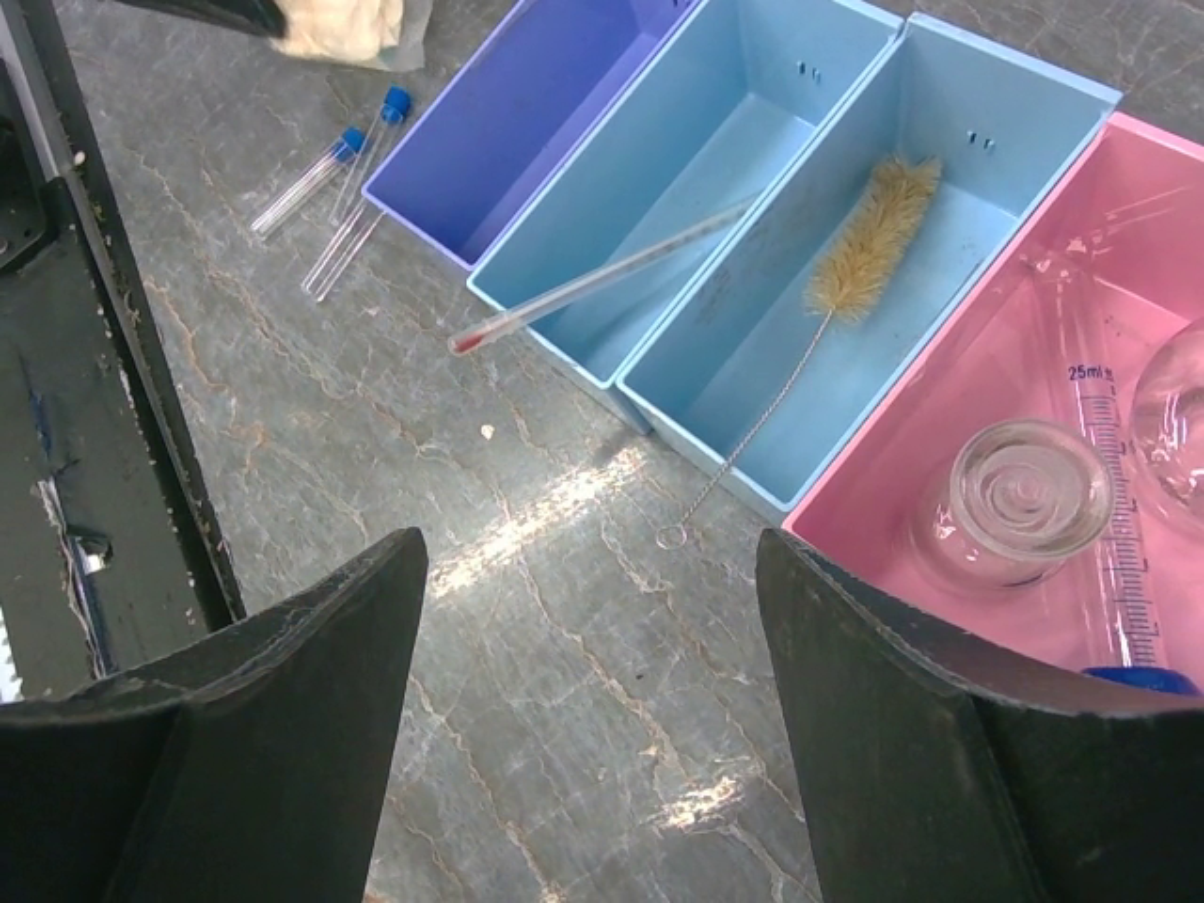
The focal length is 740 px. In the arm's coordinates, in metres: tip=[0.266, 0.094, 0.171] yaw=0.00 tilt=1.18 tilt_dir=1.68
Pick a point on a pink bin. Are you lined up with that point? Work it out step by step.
Pink bin: at (1131, 198)
Where the gripper would land if lowered vertically: (696, 617)
Error right in the image ≈ 0.161 m
Error up in the image ≈ 0.127 m
Image right, in the arm's axes = (cos(yaw), sin(yaw)) = (cos(0.00), sin(0.00)) = (1.000, 0.000)
Image up, in the arm's axes = (-sin(yaw), cos(yaw)) = (0.000, 1.000)
Move = error right × image right + error up × image up = 0.161 × (1.000, 0.000) + 0.127 × (0.000, 1.000) = (0.161, 0.127) m
New position = tip + move = (0.266, 0.094) + (0.161, 0.127) = (0.427, 0.221) m
Distance to move = √(0.161² + 0.127²) = 0.205 m
Lined up (within 0.02 m)? 0.205 ≥ 0.02, so no
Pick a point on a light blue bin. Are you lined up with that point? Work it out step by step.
Light blue bin: at (950, 95)
Where the gripper would land if lowered vertically: (696, 617)
Error right in the image ≈ 0.111 m
Error up in the image ≈ 0.177 m
Image right, in the arm's axes = (cos(yaw), sin(yaw)) = (cos(0.00), sin(0.00)) = (1.000, 0.000)
Image up, in the arm's axes = (-sin(yaw), cos(yaw)) = (0.000, 1.000)
Move = error right × image right + error up × image up = 0.111 × (1.000, 0.000) + 0.177 × (0.000, 1.000) = (0.111, 0.177) m
New position = tip + move = (0.266, 0.094) + (0.111, 0.177) = (0.377, 0.271) m
Distance to move = √(0.111² + 0.177²) = 0.209 m
Lined up (within 0.02 m)? 0.209 ≥ 0.02, so no
